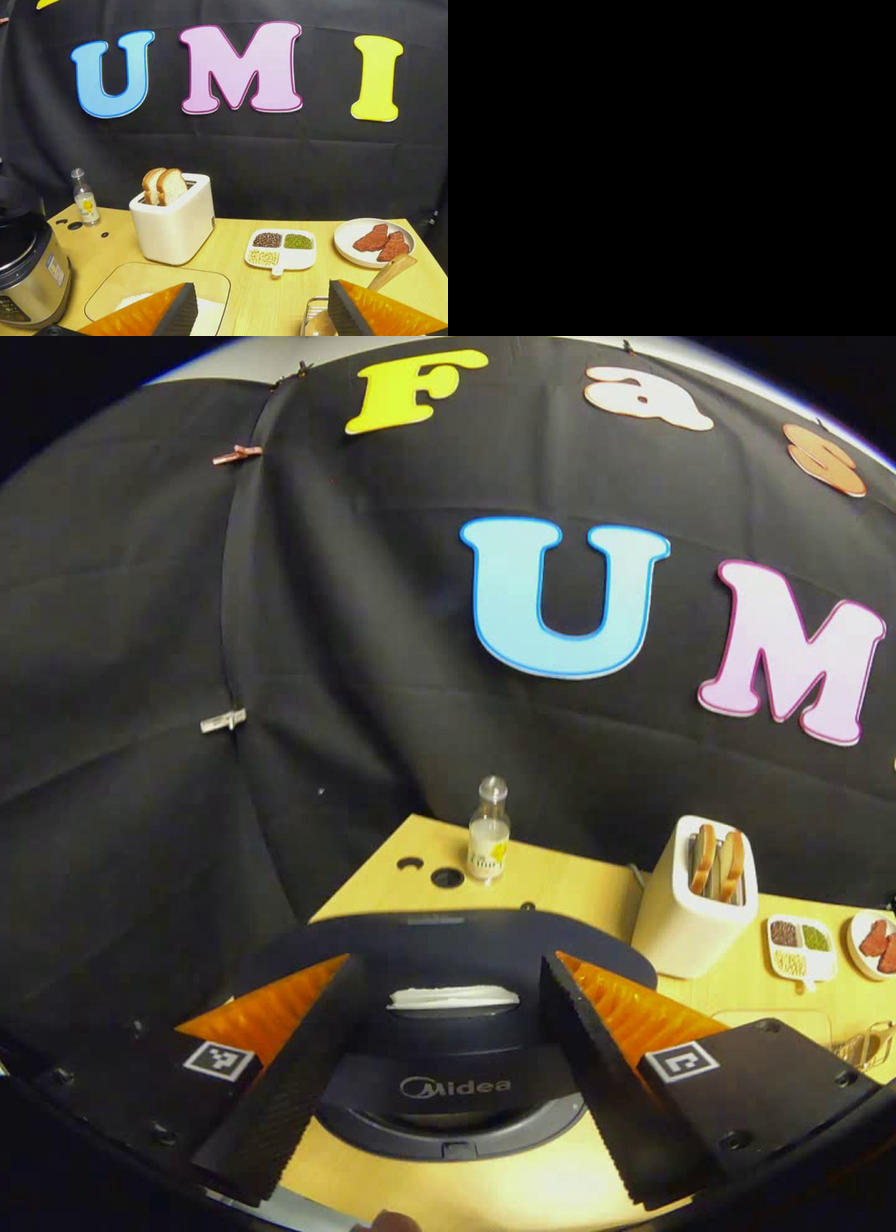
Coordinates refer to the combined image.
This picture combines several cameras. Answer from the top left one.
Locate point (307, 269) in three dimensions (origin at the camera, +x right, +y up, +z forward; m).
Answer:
(0.167, -0.241, 0.493)

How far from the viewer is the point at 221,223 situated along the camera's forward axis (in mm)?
736

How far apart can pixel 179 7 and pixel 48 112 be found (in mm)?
612

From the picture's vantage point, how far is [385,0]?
560 millimetres

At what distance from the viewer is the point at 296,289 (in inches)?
17.29

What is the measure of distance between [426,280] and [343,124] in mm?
531

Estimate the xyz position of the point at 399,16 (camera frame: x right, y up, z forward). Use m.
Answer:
(0.534, 0.559, 0.569)

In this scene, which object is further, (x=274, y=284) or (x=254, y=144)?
(x=254, y=144)

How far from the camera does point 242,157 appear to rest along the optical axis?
0.774 meters

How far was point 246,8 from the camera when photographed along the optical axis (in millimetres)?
638

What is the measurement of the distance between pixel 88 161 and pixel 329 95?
2.673ft

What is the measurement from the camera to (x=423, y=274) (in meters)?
0.383

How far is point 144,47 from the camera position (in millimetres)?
706

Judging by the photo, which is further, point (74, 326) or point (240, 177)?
point (240, 177)

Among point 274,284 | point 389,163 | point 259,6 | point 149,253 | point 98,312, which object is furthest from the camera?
point 389,163

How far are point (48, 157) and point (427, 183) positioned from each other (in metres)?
1.383

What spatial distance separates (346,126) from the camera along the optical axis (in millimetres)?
705
